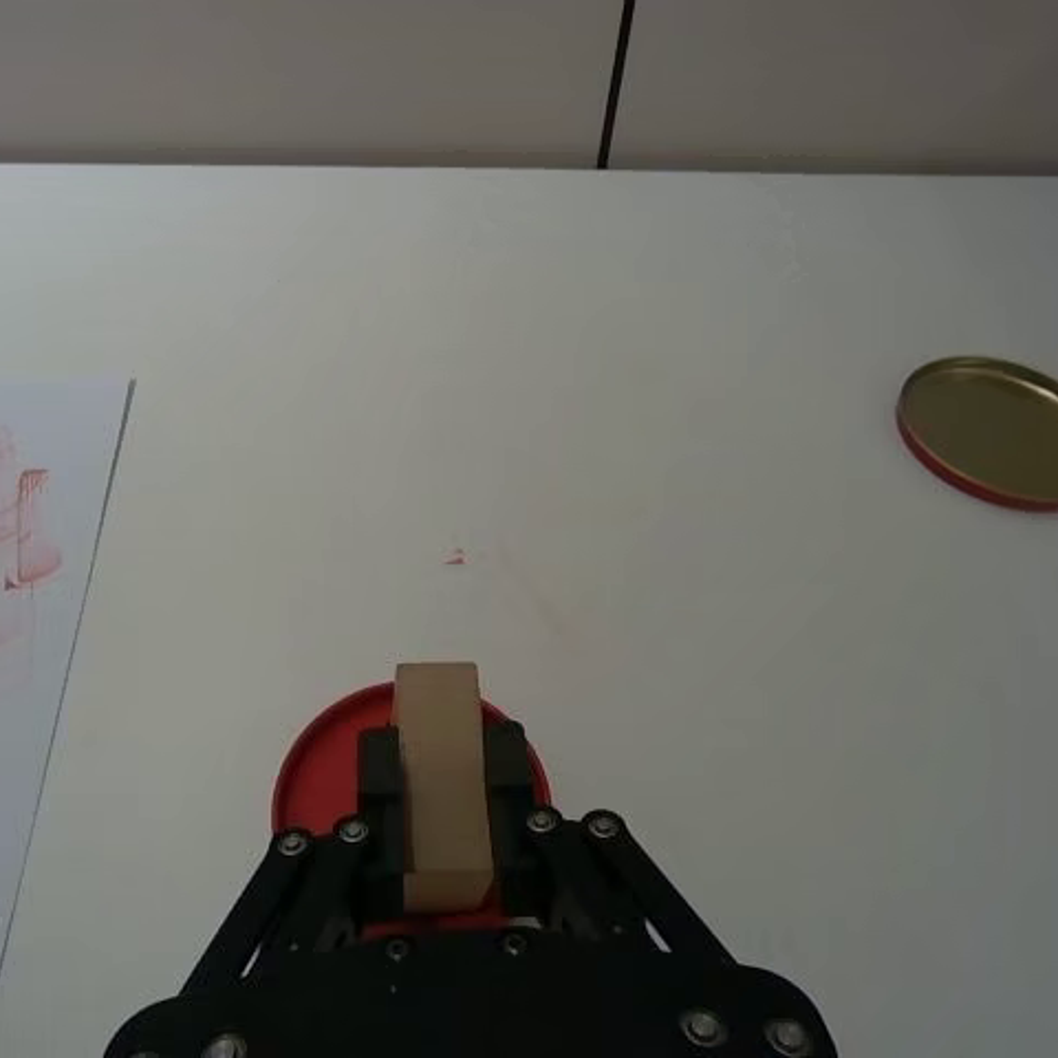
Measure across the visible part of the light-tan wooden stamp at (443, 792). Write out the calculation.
Physical size ≈ 4.7 cm
Opposite edges: (435, 661), (451, 912)
Size in the image = √((451 − 435)² + (912 − 661)²) = 252 px
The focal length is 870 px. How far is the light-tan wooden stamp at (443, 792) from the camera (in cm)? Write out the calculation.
Depth = focal length × physical size / size in the image = 870 × 4.7 / 252 = 16.2 cm
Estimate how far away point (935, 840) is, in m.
0.208
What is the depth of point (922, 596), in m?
0.252
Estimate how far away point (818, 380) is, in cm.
30.5
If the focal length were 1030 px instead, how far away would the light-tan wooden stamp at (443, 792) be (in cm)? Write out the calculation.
Depth = focal length × physical size / size in the image = 1030 × 4.7 / 252 = 19.2 cm
